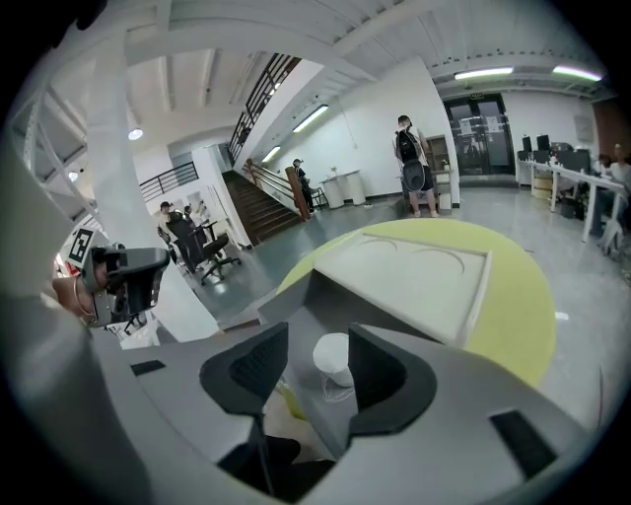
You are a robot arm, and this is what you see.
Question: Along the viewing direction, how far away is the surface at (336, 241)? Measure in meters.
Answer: The depth is 0.53 meters.

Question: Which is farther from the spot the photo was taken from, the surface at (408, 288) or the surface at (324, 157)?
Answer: The surface at (324, 157) is farther.

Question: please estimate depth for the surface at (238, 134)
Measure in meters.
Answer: 4.26 meters or so.

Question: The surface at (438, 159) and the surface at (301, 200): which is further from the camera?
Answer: It would be the surface at (301, 200).

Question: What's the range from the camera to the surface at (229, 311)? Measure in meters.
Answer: 1.10 meters, roughly.

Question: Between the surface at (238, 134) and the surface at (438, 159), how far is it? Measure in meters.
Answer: Approximately 6.14 meters.

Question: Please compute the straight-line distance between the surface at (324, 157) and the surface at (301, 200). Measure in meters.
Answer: Around 1.60 meters, point to point.

